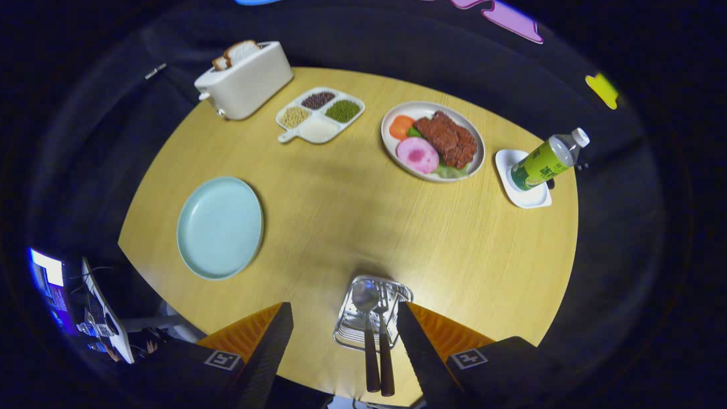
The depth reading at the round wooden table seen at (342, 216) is 13.6in.
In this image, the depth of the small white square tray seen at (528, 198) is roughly 13.4in.
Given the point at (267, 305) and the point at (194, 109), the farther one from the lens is the point at (194, 109).
